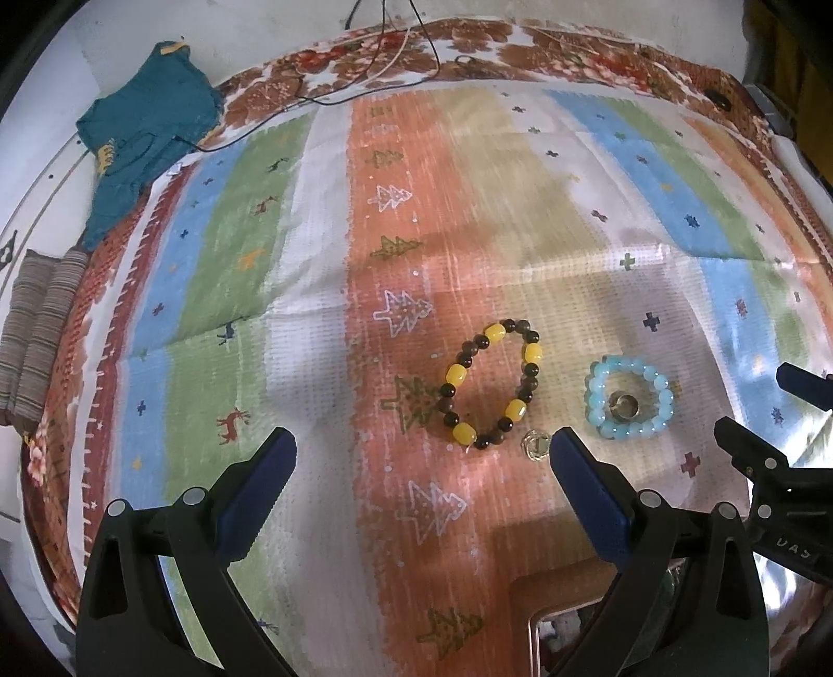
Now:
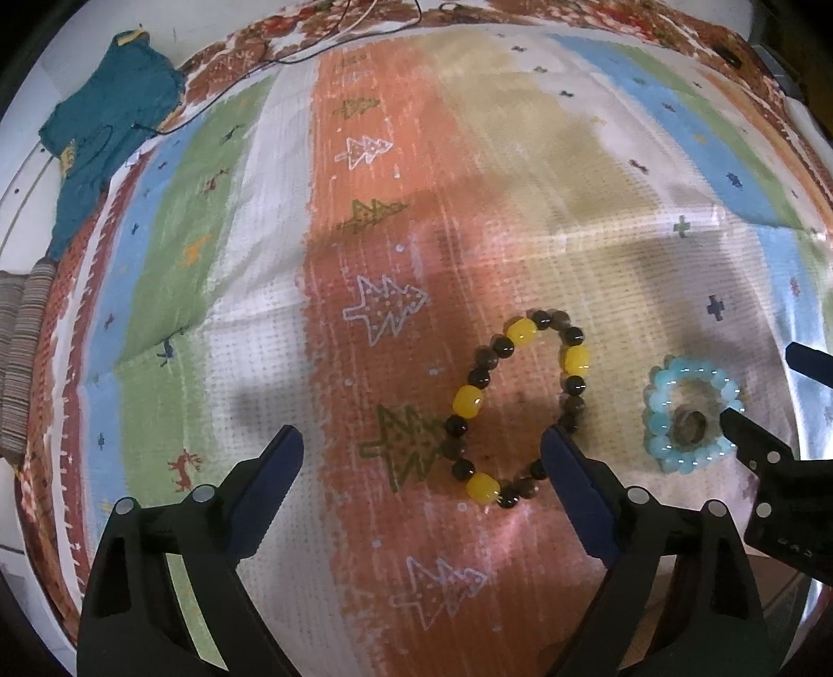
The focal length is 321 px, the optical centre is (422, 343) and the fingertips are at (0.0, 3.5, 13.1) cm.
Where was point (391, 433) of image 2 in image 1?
[403, 394]
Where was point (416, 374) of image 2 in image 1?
[422, 356]
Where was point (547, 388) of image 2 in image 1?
[511, 371]
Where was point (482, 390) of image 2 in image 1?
[466, 369]
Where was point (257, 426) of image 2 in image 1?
[304, 388]
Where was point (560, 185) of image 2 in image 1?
[533, 232]
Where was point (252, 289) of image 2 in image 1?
[306, 292]
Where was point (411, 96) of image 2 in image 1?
[427, 152]
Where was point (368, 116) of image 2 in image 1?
[394, 168]
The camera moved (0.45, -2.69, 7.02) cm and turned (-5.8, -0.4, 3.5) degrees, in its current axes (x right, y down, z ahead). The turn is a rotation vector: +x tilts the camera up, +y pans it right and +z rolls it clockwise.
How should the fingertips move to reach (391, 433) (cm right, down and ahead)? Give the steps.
In image 1: (403, 394)
Lens distortion: small
Without the rotation = (403, 394) rotated by (5.8, 0.4, -3.5) degrees = (408, 362)
Shift in y = 362 − 433 = -71 px
Pixels from centre = 362 − 343 = 19 px
Depth = (focal length × move down − pixels from centre × move ahead) ÷ shift = (321 × (-2.69) − 19 × 7.02) ÷ (-71) = (-863.49 − 133.38) ÷ (-71) = -996.87 ÷ (-71) = 14.0 cm
Right of the camera = (x − centre x) × depth ÷ focal length = (391 − 422) × 14.0 ÷ 321 = -1.4 cm
Down from the camera = (y − centre y) × depth ÷ focal length = (433 − 343) × 14.0 ÷ 321 = 3.9 cm
Offset = (right, down, depth) − fingertips = (-1.4, 3.9, 14.0) − (0.0, 3.5, 13.1) = (-1.4, 0.4, 0.9) cm
Between the fingers? maybe
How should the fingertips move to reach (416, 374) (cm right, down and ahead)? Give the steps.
In image 1: (422, 356)
Lens distortion: small
Without the rotation = (422, 356) rotated by (5.8, 0.4, -3.5) degrees = (424, 323)
Shift in y = 323 − 374 = -51 px
Pixels from centre = 323 − 343 = -20 px
Depth = (focal length × move down − pixels from centre × move ahead) ÷ shift = (321 × (-2.69) − (-20) × 7.02) ÷ (-51) = (-863.49 − (-140.4)) ÷ (-51) = -723.09 ÷ (-51) = 14.2 cm
Right of the camera = (x − centre x) × depth ÷ focal length = (416 − 422) × 14.2 ÷ 321 = -0.3 cm
Down from the camera = (y − centre y) × depth ÷ focal length = (374 − 343) × 14.2 ÷ 321 = 1.4 cm
Offset = (right, down, depth) − fingertips = (-0.3, 1.4, 14.2) − (0.0, 3.5, 13.1) = (-0.3, -2.1, 1.1) cm
Between the fingers? no
